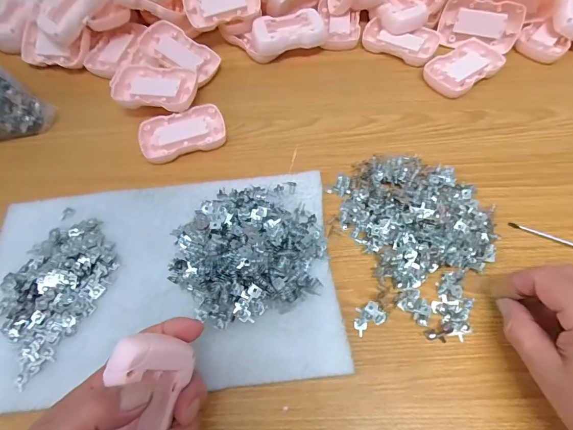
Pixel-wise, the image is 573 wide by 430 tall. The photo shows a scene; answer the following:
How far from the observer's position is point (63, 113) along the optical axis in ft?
1.450

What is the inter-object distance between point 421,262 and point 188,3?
404mm

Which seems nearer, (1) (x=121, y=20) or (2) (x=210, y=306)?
(2) (x=210, y=306)

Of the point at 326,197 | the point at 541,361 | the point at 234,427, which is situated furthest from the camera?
the point at 326,197

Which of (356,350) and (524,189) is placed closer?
(356,350)

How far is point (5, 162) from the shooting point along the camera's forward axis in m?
0.398

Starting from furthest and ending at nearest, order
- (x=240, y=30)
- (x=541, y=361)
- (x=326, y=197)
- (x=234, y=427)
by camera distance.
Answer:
(x=240, y=30), (x=326, y=197), (x=234, y=427), (x=541, y=361)

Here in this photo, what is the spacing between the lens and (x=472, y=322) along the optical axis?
29.6 centimetres

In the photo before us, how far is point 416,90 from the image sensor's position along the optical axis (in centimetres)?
42.4

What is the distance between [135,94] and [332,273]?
0.944 feet

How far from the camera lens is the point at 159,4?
0.453 metres

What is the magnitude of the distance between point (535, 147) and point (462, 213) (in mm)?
130

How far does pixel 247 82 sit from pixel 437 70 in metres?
0.222

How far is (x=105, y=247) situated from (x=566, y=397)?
361mm

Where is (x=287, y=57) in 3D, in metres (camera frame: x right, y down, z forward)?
(0.001, -0.199, 0.465)

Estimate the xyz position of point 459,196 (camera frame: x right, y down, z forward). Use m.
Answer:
(0.158, -0.017, 0.338)

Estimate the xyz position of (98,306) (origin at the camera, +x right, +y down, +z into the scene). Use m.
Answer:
(-0.160, 0.078, 0.313)

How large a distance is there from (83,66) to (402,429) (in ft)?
1.701

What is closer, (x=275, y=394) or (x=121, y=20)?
(x=275, y=394)

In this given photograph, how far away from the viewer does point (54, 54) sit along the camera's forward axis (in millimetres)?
467

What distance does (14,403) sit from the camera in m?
0.285

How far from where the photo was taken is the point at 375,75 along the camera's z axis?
0.439 m

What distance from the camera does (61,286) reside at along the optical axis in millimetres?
320
